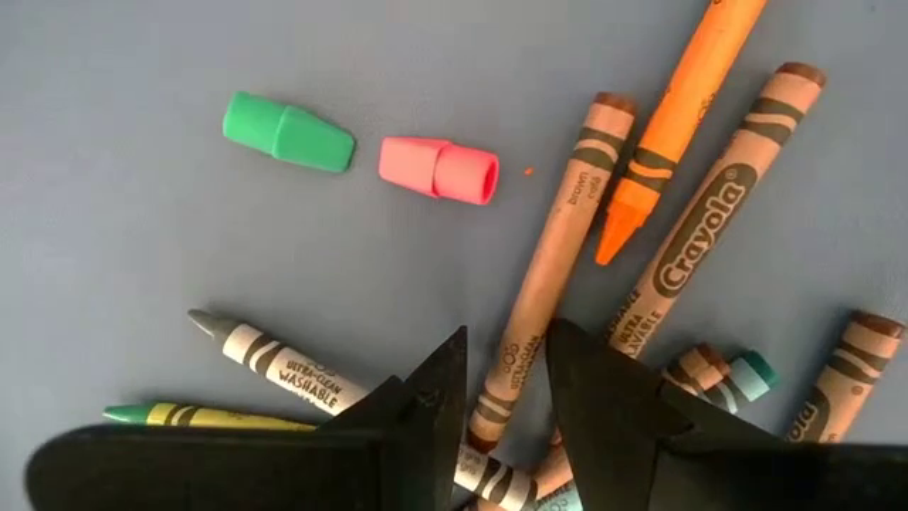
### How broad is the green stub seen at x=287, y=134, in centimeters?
1.1 centimeters

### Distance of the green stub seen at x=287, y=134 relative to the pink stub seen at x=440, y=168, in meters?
Roughly 0.031 meters.

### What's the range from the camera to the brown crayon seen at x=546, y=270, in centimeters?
Depth: 9.5 centimeters.

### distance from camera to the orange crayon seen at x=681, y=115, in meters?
Close to 0.084 meters.

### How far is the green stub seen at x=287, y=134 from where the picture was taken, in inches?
Approximately 3.6 inches.

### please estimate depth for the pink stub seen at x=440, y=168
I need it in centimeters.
Somewhere near 9.1 centimeters.

